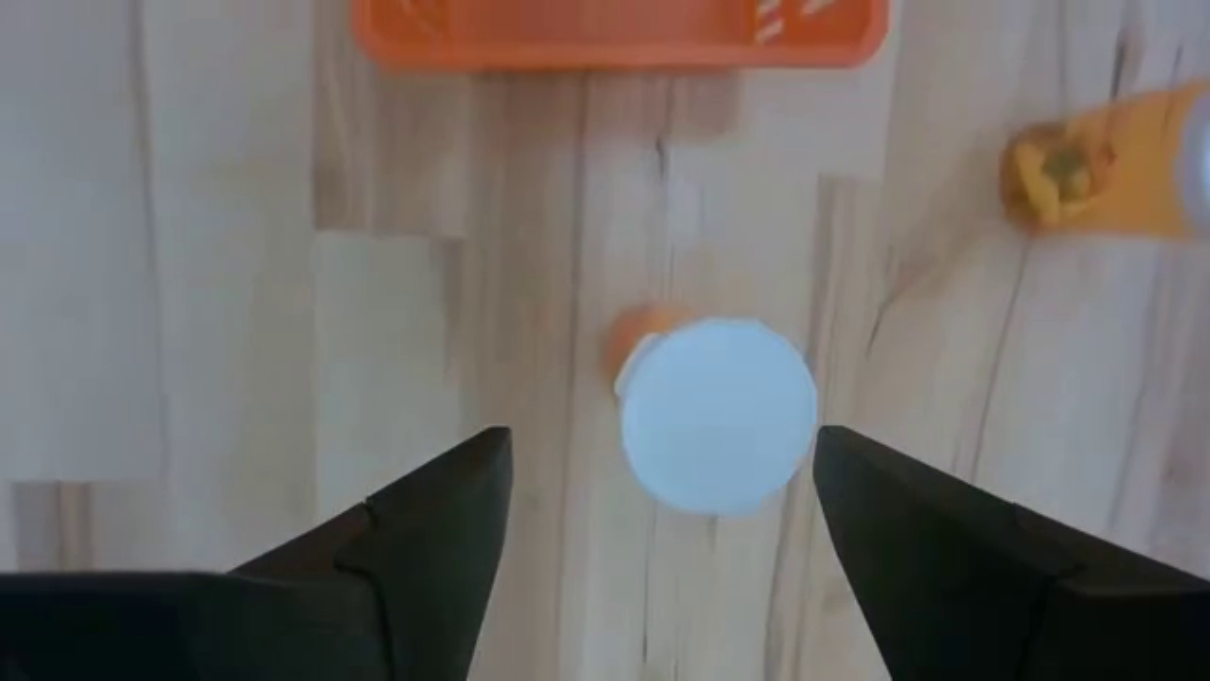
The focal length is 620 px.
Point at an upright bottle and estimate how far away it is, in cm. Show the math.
Location: (715, 411)
Endpoints: (619, 403), (815, 423)
Size in the image = √((815 − 619)² + (423 − 403)²) = 197 px
Physical size ≈ 4.5 cm
Depth = focal length × physical size / size in the image = 620 × 4.5 / 197 = 14.2 cm
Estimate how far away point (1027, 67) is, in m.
0.198
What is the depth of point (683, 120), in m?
0.187
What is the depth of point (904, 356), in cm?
21.0
